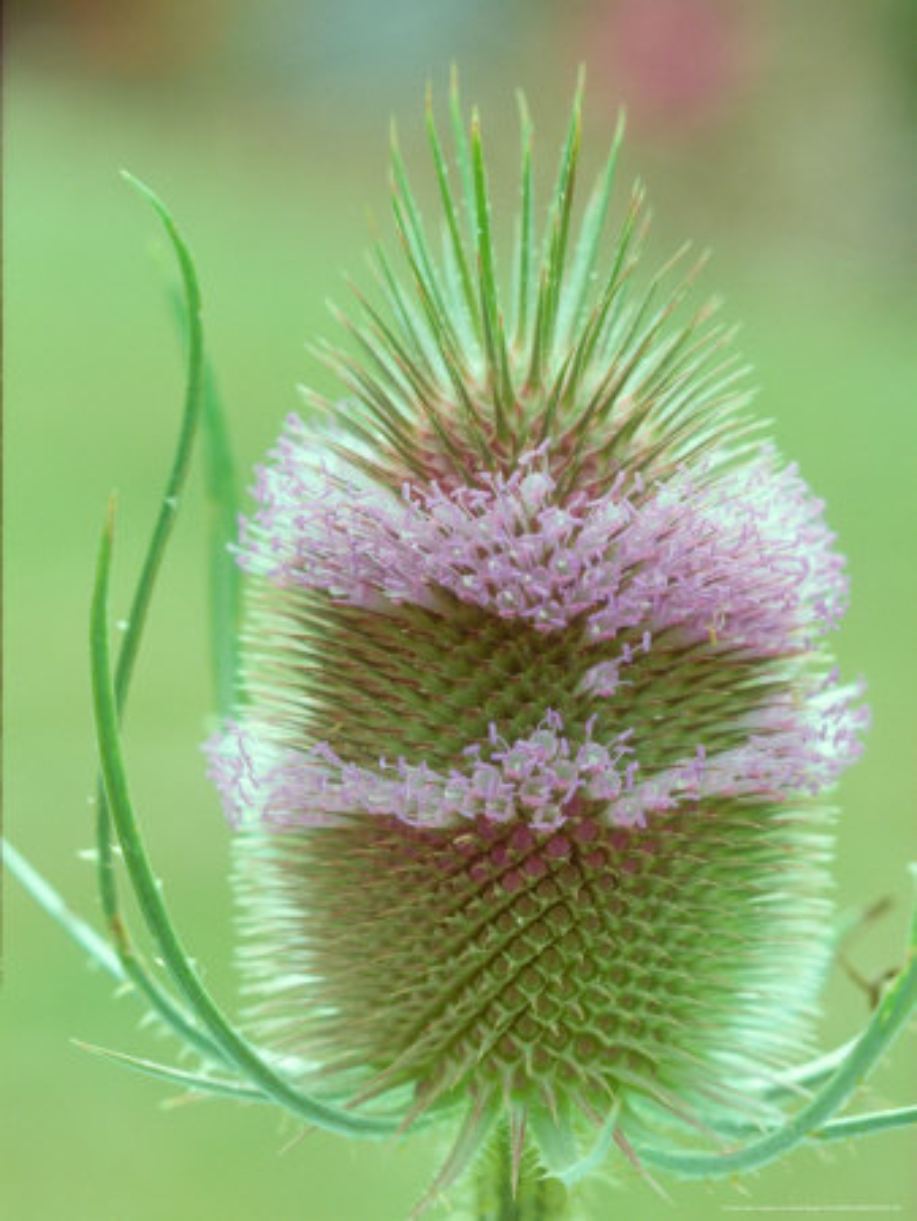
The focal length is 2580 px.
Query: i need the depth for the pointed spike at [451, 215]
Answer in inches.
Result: 7.4 in
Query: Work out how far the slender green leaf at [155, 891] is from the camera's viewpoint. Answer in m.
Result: 0.173 m
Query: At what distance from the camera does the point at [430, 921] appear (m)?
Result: 0.197 m
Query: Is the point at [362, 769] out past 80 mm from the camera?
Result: yes
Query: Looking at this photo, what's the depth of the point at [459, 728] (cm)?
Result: 19.3 cm
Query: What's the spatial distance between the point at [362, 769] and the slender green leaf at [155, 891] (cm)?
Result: 2.6 cm
